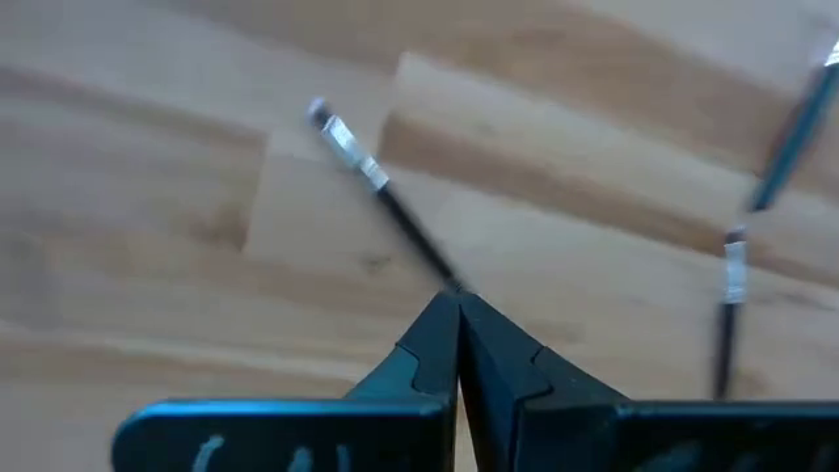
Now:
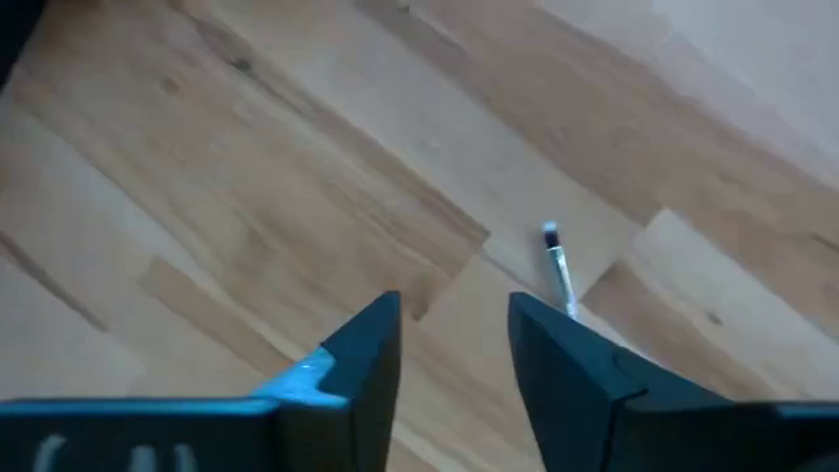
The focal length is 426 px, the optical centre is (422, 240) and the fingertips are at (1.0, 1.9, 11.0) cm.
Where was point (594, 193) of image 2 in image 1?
[339, 59]
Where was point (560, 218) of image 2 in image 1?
[321, 93]
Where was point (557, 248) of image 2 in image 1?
[333, 119]
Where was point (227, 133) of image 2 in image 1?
out of view
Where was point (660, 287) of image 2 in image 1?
[433, 120]
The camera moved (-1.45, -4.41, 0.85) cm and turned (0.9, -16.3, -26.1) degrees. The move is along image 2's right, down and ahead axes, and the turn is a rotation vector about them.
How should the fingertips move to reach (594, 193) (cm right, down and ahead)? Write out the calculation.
Same point in image 1: (339, 59)
Lens distortion: small
Corrected for the turn = (339, 59) rotated by (-0.9, 16.3, 26.1) degrees = (544, 74)
Parallax in y = 74 − 193 = -119 px
Pixels from centre = 74 − 240 = -166 px
Depth = (focal length × move down − pixels from centre × move ahead) ÷ parallax = (426 × (-4.41) − (-166) × 0.85) ÷ (-119) = (-1878.66 − (-141.1)) ÷ (-119) = -1737.56 ÷ (-119) = 14.6 cm
Right of the camera = (x − centre x) × depth ÷ focal length = (594 − 422) × 14.6 ÷ 426 = 5.9 cm
Down from the camera = (y − centre y) × depth ÷ focal length = (193 − 240) × 14.6 ÷ 426 = -1.6 cm
From the fingertips = (right, down, depth) − fingertips = (5.9, -1.6, 14.6) − (1.0, 1.9, 11.0) = (4.9, -3.5, 3.6) cm
Is that point where the fingertips would close? no
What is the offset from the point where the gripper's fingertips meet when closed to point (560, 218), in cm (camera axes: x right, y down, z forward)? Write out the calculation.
Same point in image 1: (321, 93)
Lens distortion: small
Corrected for the turn = (321, 93) rotated by (-0.9, 16.3, 26.1) degrees = (512, 99)
Parallax in y = 99 − 218 = -119 px
Pixels from centre = 99 − 240 = -141 px
Depth = (focal length × move down − pixels from centre × move ahead) ÷ parallax = (426 × (-4.41) − (-141) × 0.85) ÷ (-119) = (-1878.66 − (-119.85)) ÷ (-119) = -1758.81 ÷ (-119) = 14.8 cm
Right of the camera = (x − centre x) × depth ÷ focal length = (560 − 422) × 14.8 ÷ 426 = 4.8 cm
Down from the camera = (y − centre y) × depth ÷ focal length = (218 − 240) × 14.8 ÷ 426 = -0.8 cm
From the fingertips = (right, down, depth) − fingertips = (4.8, -0.8, 14.8) − (1.0, 1.9, 11.0) = (3.8, -2.7, 3.8) cm
Is that point where the fingertips would close? no
